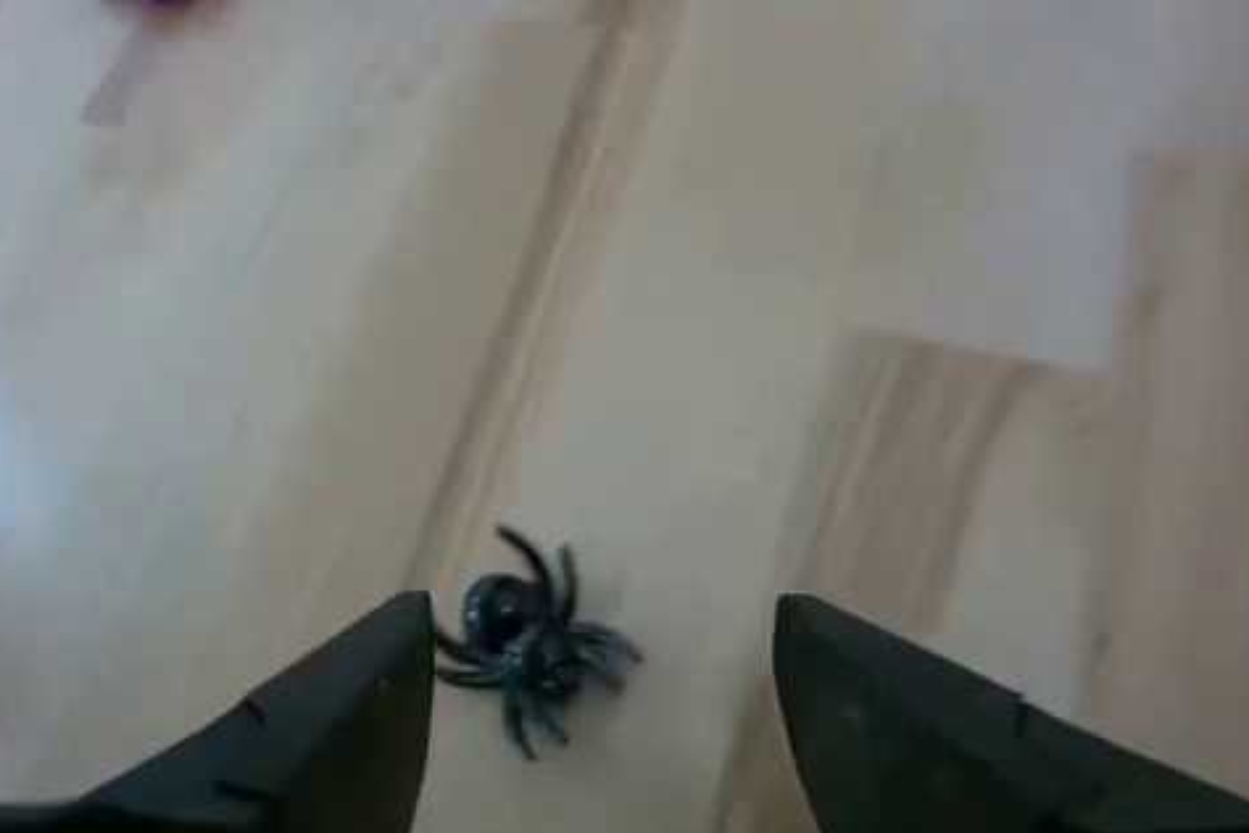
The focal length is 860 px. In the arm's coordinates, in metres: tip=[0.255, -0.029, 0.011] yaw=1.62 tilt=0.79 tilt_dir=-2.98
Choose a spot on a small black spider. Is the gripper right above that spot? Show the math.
Small black spider: pixel (533, 636)
Going straight down, the gripper lands at: (613, 668)
Error right in the image ≈ -0.013 m
Error up in the image ≈ 0.005 m
Image right, in the arm's axes = (cos(yaw), sin(yaw)) = (cos(1.62), sin(1.62)) = (-0.049, 0.999)
Image up, in the arm's axes = (-sin(yaw), cos(yaw)) = (-0.999, -0.049)
Move = error right * image right + error up * image up = -0.013 * (-0.049, 0.999) + 0.005 * (-0.999, -0.049) = (-0.004, -0.013) m
Goal = tip + move = (0.255, -0.029) + (-0.004, -0.013) = (0.251, -0.042) m
Length of the move = sqrt((-0.004)^2 + (-0.013)^2) = 0.014 m
Lined up (within 0.02 m)? 0.014 < 0.02, so yes
